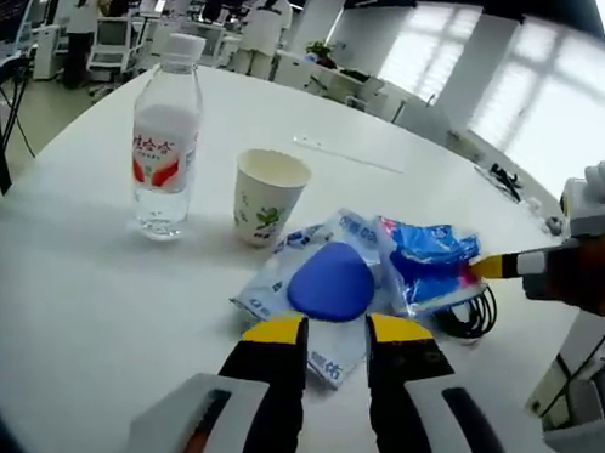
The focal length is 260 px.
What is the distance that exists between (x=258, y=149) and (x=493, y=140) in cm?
293.9

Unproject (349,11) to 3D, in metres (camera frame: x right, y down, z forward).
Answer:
(1.074, -5.866, 5.137)

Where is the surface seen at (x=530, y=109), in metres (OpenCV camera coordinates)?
(2.301, -1.161, 1.638)

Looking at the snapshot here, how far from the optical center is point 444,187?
2.270 feet

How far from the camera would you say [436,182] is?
693 mm

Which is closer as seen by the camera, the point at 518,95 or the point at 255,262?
the point at 255,262

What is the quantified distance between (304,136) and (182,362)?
523mm

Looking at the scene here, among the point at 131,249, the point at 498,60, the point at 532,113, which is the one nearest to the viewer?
the point at 131,249

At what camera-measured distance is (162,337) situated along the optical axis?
161 mm

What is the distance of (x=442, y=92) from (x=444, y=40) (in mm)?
990

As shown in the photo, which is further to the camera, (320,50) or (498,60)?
(320,50)

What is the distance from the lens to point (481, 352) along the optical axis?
0.236 meters

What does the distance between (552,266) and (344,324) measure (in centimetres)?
20.7

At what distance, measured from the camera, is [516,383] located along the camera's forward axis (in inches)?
7.85

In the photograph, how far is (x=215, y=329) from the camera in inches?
7.25

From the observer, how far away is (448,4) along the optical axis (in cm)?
242.5

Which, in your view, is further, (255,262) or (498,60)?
(498,60)

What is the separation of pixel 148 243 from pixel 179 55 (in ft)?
0.548

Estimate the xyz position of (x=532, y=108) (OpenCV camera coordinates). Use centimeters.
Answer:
(231.7, -116.8, 160.9)

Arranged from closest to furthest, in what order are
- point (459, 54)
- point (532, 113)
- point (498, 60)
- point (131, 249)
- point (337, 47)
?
point (131, 249), point (532, 113), point (498, 60), point (459, 54), point (337, 47)

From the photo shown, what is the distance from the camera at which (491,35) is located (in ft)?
6.158

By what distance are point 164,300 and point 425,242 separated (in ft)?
0.814

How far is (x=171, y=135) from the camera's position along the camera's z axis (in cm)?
15.8
